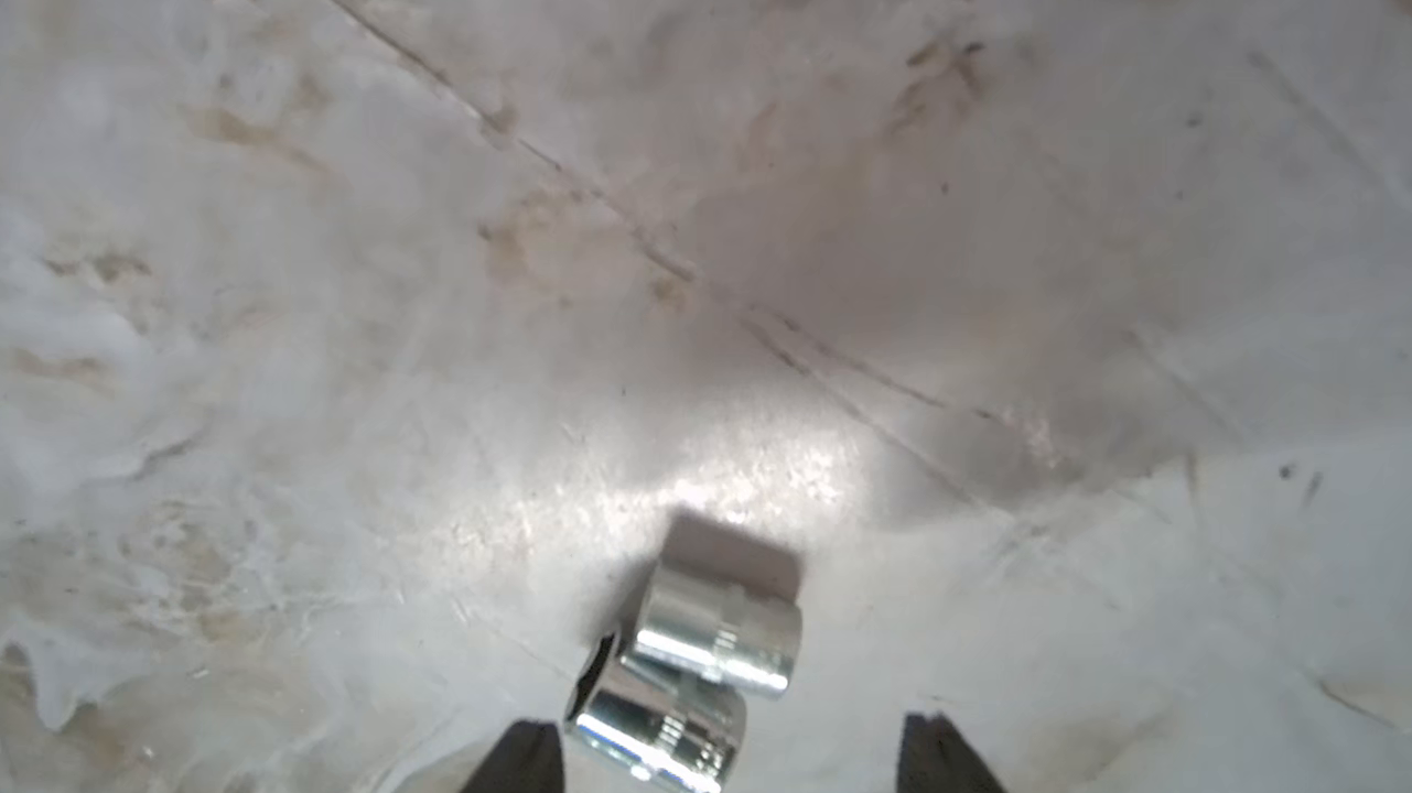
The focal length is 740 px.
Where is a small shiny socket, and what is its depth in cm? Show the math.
Location: (665, 721)
Opposite edges: (577, 682), (734, 758)
Size in the image = √((734 - 577)² + (758 - 682)²) = 174 px
Actual size ≈ 2.7 cm
Depth = focal length × actual size / size in the image = 740 × 2.7 / 174 = 11.5 cm
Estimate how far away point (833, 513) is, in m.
0.116
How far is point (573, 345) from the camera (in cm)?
10.9
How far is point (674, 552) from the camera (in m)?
0.121
